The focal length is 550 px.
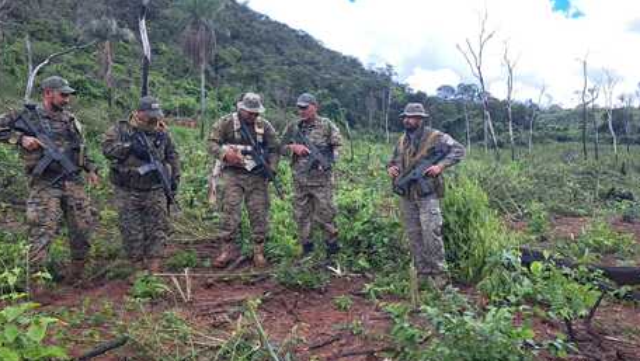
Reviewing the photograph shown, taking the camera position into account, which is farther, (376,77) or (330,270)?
(376,77)

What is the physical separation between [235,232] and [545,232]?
18.1 feet

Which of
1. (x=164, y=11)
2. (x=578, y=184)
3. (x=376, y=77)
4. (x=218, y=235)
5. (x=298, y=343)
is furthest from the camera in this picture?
(x=376, y=77)

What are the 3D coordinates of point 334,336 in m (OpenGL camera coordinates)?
(0.11, -1.13, -3.95)

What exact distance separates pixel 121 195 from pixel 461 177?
382 cm

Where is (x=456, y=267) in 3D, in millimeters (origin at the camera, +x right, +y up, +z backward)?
(1425, -906, -5647)

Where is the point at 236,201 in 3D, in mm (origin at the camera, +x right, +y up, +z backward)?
(-898, -227, -5874)

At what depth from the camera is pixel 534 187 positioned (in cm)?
1366

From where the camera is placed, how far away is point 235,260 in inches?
233

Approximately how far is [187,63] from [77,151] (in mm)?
36263

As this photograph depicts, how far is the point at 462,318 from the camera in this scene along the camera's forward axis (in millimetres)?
3164

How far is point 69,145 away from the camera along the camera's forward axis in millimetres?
4987

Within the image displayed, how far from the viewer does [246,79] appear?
40534mm

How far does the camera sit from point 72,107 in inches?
588

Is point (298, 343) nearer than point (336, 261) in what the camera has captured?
Yes

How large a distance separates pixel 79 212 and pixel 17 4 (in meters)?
32.5

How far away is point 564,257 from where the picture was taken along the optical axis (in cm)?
658

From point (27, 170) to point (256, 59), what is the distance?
44.0m

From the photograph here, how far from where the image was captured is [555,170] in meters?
18.0

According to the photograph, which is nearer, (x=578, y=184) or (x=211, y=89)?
(x=578, y=184)

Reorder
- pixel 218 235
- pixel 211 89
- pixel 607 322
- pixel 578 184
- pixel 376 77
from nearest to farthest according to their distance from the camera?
pixel 607 322, pixel 218 235, pixel 578 184, pixel 211 89, pixel 376 77

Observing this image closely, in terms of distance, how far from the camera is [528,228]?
9232mm

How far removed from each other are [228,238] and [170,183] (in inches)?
34.3
